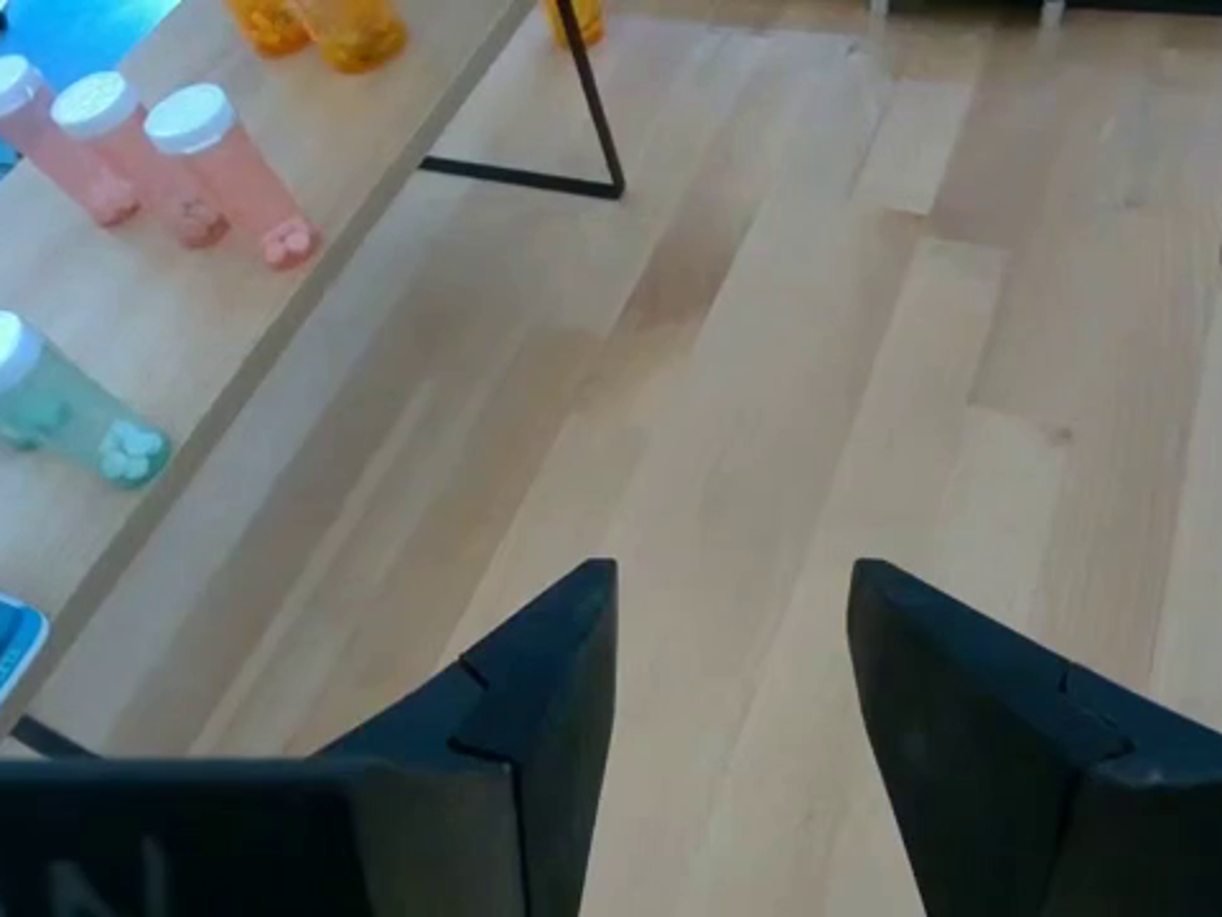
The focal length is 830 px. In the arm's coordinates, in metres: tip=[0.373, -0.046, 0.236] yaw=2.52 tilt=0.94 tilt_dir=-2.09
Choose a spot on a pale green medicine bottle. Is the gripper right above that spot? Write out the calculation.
Pale green medicine bottle: at (1, 370)
Going straight down, the gripper lands at: (777, 867)
Gap right in the picture ≈ -0.194 m
Gap up in the picture ≈ 0.099 m
Picture right, in the arm's axes = (cos(yaw), sin(yaw)) = (cos(2.52), sin(2.52)) = (-0.813, 0.582)
Picture up, in the arm's axes = (-sin(yaw), cos(yaw)) = (-0.582, -0.813)
Move = gap right × picture right + gap up × picture up = -0.194 × (-0.813, 0.582) + 0.099 × (-0.582, -0.813) = (0.100, -0.193) m
Goal = tip + move = (0.373, -0.046) + (0.100, -0.193) = (0.473, -0.239) m
Length of the move = √(0.100² + (-0.193)²) = 0.217 m
Lined up (within 0.02 m)? 0.217 ≥ 0.02, so no
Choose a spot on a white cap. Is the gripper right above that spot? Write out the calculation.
White cap: at (194, 115)
Going straight down, the gripper lands at: (777, 867)
Gap right in the picture ≈ -0.161 m
Gap up in the picture ≈ 0.190 m
Picture right, in the arm's axes = (cos(yaw), sin(yaw)) = (cos(2.52), sin(2.52)) = (-0.813, 0.582)
Picture up, in the arm's axes = (-sin(yaw), cos(yaw)) = (-0.582, -0.813)
Move = gap right × picture right + gap up × picture up = -0.161 × (-0.813, 0.582) + 0.190 × (-0.582, -0.813) = (0.020, -0.248) m
Goal = tip + move = (0.373, -0.046) + (0.020, -0.248) = (0.393, -0.294) m
Length of the move = √(0.020² + (-0.248)²) = 0.249 m
Lined up (within 0.02 m)? 0.249 ≥ 0.02, so no
